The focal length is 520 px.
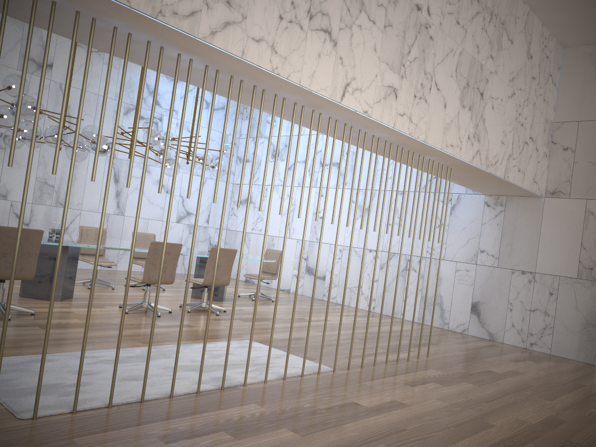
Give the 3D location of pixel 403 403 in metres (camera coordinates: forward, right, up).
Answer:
(4.44, 0.90, -1.55)

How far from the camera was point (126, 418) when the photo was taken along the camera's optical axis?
3.30 meters

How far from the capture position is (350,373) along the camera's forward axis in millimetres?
5211

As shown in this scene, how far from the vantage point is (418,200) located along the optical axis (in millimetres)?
6110

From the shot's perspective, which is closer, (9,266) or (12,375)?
(12,375)

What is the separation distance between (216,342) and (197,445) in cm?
273

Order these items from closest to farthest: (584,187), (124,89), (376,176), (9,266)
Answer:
(9,266)
(584,187)
(376,176)
(124,89)

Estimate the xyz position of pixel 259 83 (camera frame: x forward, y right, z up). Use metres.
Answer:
(4.23, -0.31, 1.15)

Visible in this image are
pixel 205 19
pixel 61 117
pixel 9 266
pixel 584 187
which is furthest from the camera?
pixel 584 187

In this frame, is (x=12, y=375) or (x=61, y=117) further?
(x=12, y=375)

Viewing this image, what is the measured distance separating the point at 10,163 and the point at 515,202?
7.96m

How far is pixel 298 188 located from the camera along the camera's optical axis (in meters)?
12.3

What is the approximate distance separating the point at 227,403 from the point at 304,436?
2.37 feet

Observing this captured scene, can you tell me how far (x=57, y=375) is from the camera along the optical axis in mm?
3879

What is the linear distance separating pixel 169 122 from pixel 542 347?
7223mm

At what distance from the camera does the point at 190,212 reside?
13.0 m

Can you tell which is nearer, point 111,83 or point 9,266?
point 9,266

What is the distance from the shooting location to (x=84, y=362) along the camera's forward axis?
4.30 meters

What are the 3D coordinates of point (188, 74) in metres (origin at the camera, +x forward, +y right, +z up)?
(3.67, -0.78, 1.06)

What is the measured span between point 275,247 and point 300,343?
630cm

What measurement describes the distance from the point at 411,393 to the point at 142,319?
11.5 feet

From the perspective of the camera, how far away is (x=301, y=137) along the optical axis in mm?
12405

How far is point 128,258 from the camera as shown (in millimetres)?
11880
